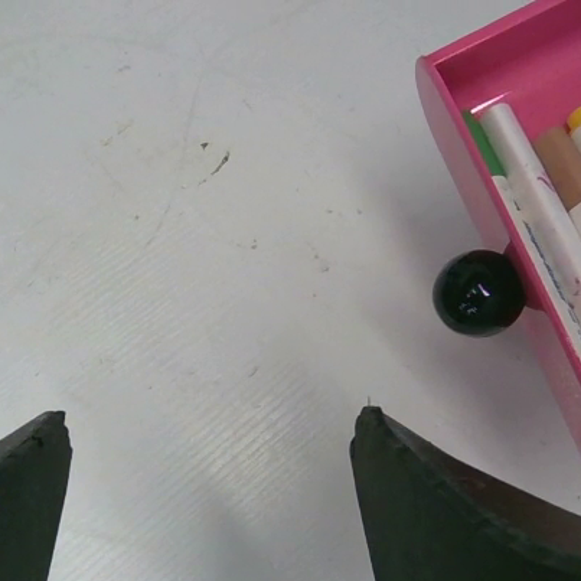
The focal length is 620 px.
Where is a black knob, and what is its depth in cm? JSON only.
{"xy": [480, 289], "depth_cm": 20.8}
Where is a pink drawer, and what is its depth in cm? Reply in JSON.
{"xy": [544, 58], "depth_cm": 22.9}
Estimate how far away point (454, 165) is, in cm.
23.6
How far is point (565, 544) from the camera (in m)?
0.071
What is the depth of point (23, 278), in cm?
36.8
